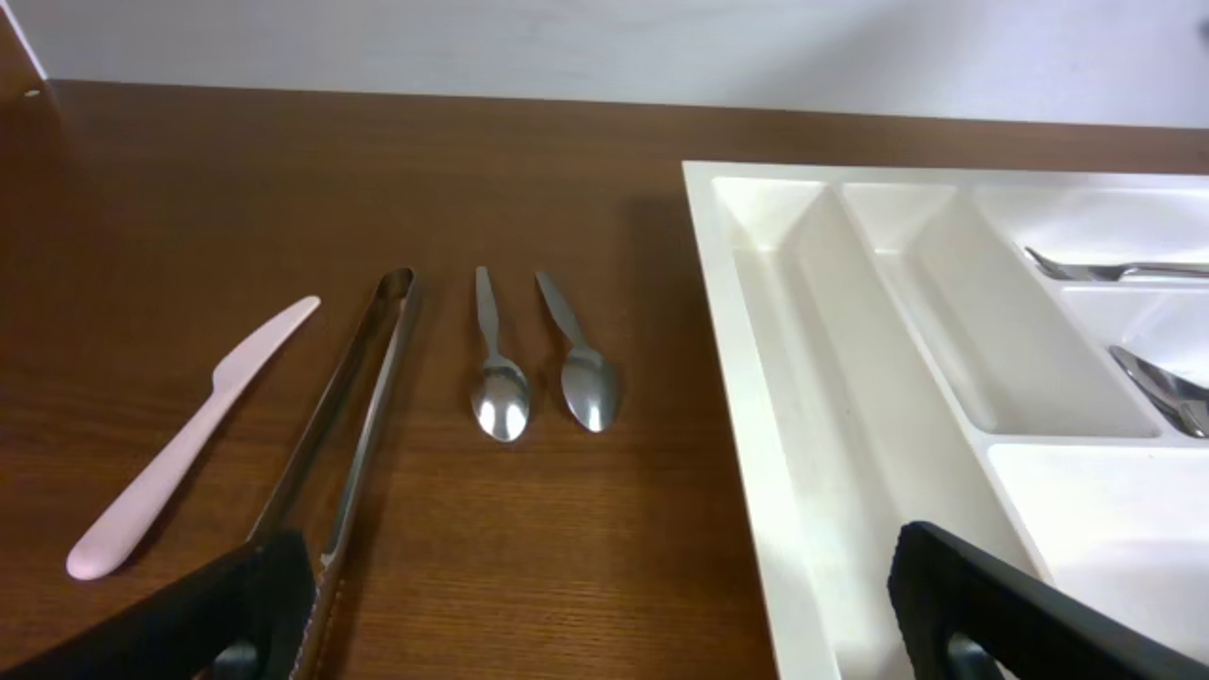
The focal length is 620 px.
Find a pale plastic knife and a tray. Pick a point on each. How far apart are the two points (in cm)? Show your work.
Pale plastic knife: at (106, 544), depth ≈ 23.7 cm
Tray: at (937, 405), depth ≈ 25.4 cm
Offset in the image plane ≈ 33.7 cm
Depth offset = 25.4 − 23.7 = 1.7 cm
Straight-line distance = √(offset in the image plane² + depth offset²) = √(33.7² + 1.7²) = 33.7 cm
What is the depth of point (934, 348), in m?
0.346
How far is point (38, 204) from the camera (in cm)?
42.1
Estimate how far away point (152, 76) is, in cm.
57.0
